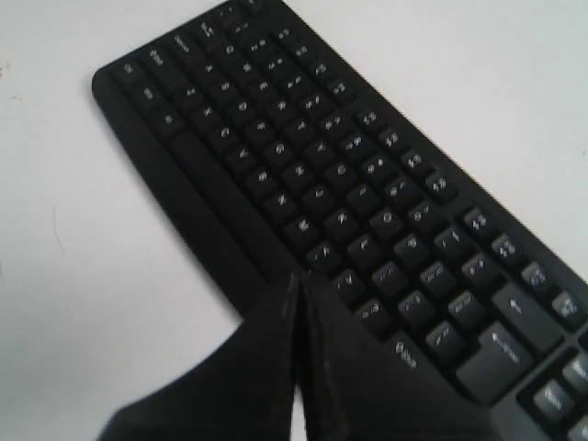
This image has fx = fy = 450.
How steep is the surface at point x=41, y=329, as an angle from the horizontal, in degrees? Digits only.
0
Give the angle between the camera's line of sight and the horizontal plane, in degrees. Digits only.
68
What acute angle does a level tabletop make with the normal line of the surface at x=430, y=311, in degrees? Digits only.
89
